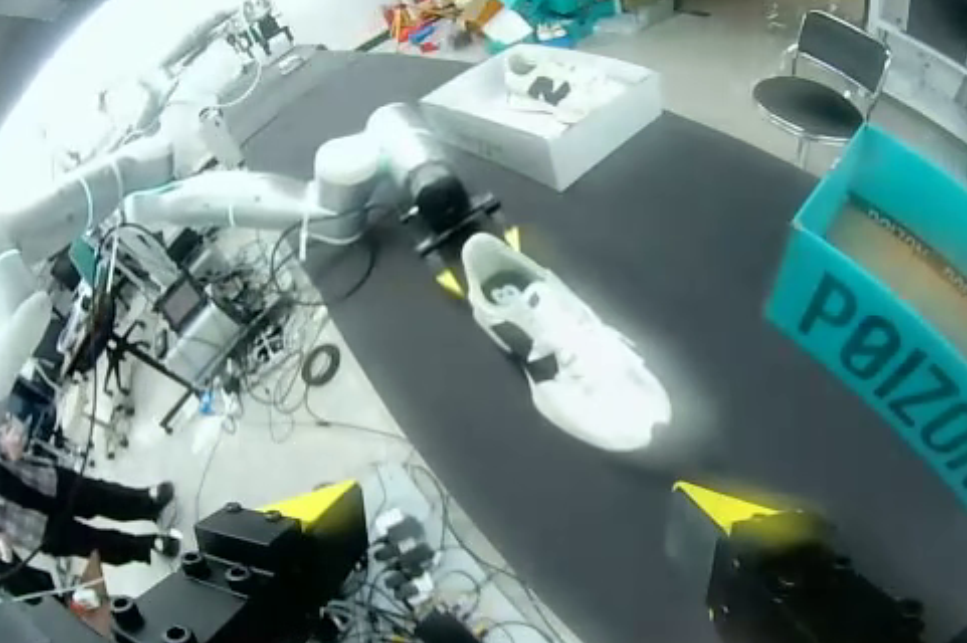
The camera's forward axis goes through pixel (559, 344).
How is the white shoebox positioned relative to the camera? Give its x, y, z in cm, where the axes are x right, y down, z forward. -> (4.1, -26.9, 57.9)
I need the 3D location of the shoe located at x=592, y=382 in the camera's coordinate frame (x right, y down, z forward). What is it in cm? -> (6.4, 4.4, 39.3)
